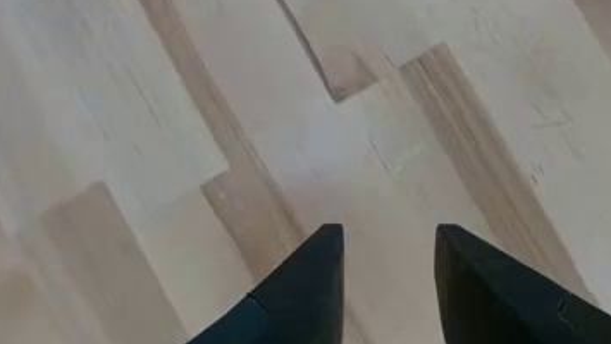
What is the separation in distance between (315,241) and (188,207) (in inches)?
4.72

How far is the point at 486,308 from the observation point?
8.1 cm

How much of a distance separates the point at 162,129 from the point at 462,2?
11.5 cm

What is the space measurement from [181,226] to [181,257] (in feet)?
0.037

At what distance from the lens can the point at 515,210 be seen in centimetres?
18.7

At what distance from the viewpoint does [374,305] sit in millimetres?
196

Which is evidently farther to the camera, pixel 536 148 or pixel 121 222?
pixel 121 222

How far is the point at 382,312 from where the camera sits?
0.640ft

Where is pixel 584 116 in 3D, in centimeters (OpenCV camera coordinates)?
(9.4, -1.9, 18.3)

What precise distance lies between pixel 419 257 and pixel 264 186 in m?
0.060

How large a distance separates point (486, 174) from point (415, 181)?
24 millimetres

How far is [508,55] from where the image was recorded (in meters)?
0.187

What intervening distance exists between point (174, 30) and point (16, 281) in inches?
4.35

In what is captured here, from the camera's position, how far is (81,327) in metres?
0.214

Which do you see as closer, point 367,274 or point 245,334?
point 245,334

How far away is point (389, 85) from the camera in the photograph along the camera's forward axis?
0.194 metres

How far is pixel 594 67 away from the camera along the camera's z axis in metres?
0.182

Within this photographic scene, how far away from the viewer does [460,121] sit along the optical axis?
0.623 ft

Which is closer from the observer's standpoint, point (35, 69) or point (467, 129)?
point (467, 129)

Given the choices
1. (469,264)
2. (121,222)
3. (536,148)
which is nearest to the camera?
(469,264)

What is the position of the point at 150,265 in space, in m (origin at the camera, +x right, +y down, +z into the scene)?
(-0.055, 0.034, 0.209)

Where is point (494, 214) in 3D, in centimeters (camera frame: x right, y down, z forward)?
(6.5, 1.4, 18.8)

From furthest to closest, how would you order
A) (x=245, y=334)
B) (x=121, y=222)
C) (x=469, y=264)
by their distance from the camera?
(x=121, y=222)
(x=469, y=264)
(x=245, y=334)
